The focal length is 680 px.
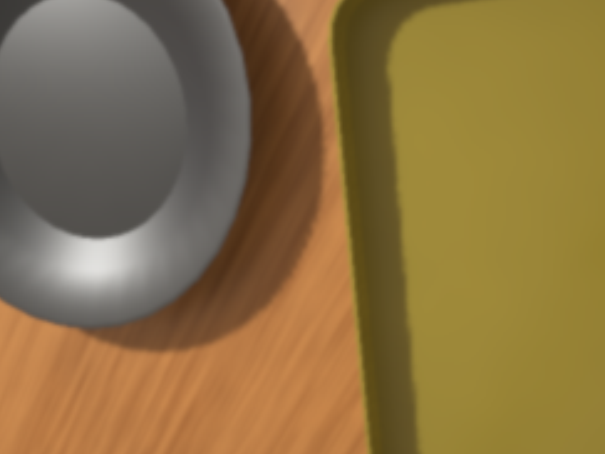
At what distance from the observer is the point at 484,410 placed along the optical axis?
0.345 m

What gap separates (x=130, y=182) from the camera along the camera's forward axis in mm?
428

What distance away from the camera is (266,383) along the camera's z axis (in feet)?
1.329

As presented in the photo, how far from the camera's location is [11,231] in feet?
1.515

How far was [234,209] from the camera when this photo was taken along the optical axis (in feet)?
1.234

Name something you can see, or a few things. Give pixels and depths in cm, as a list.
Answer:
- tray [551,241]: 32.5 cm
- plate [70,102]: 44.0 cm

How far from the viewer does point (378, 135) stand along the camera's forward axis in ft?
1.181

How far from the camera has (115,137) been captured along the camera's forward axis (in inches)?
16.88
